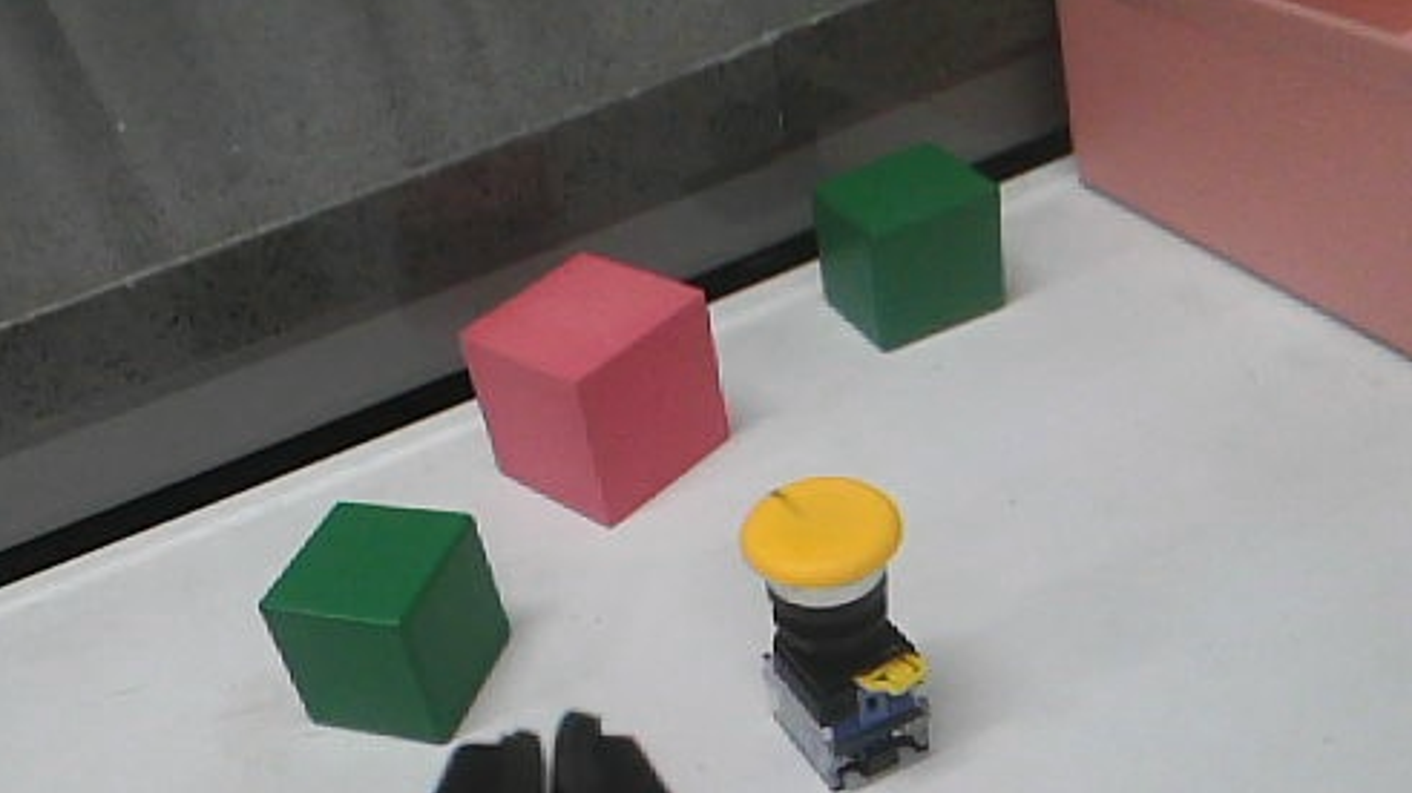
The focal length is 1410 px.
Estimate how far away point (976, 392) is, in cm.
47.6
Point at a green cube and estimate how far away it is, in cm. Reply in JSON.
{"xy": [383, 613], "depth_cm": 38.1}
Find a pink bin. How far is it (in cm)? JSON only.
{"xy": [1261, 30], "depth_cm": 42.7}
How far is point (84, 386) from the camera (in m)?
0.495
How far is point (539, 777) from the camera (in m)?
0.118
